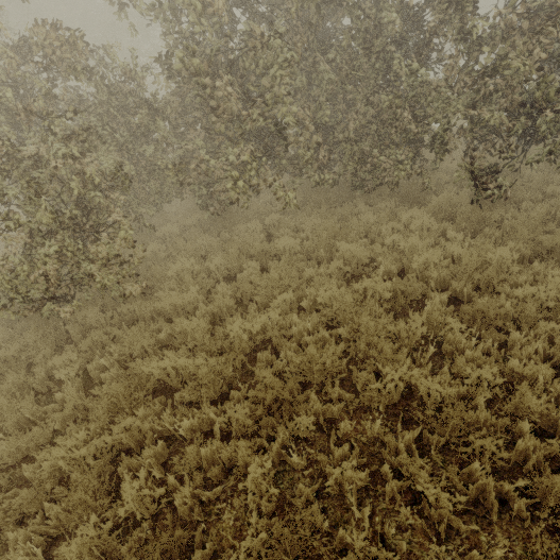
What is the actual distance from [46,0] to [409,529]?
95.1 feet

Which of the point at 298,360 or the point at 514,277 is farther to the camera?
the point at 514,277

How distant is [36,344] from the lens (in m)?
6.03

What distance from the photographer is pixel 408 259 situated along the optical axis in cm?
680

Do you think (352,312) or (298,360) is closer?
(298,360)

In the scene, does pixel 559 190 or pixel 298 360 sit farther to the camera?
pixel 559 190

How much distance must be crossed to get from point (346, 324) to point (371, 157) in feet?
15.3

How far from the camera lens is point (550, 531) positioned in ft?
10.0

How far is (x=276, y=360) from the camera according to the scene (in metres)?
5.10

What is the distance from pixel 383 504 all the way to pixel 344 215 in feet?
22.3

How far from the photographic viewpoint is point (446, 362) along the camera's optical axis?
4864 mm

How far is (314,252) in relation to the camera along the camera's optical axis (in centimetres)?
796

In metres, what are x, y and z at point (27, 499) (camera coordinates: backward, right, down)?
(-3.72, -2.90, 2.53)

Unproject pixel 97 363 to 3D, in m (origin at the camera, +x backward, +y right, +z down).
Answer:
(-5.64, -3.09, 1.43)

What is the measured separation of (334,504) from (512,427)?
2.28 m

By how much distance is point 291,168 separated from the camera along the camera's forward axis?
9.51m

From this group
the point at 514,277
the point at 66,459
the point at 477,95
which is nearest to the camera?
the point at 66,459

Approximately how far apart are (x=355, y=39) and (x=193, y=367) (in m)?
8.00

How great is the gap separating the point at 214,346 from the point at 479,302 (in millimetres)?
4297

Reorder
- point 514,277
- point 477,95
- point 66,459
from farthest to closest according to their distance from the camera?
point 477,95, point 514,277, point 66,459

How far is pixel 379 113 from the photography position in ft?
27.8

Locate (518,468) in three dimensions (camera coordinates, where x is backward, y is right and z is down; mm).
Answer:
(-3559, 2565, 2034)

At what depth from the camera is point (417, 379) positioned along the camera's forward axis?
427 centimetres
